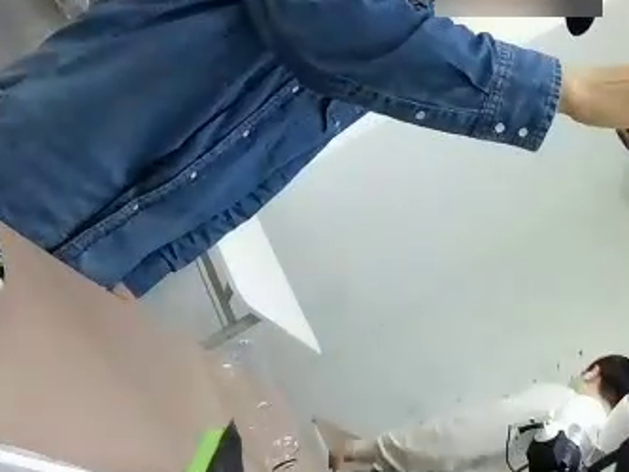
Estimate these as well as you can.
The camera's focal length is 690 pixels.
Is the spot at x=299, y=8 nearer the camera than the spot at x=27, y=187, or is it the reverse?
spot at x=299, y=8

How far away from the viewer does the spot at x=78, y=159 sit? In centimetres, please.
71.4

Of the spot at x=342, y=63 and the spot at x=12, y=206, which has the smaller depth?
spot at x=342, y=63

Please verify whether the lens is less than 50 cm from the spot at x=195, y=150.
no

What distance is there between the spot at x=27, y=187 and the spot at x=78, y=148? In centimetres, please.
7.4

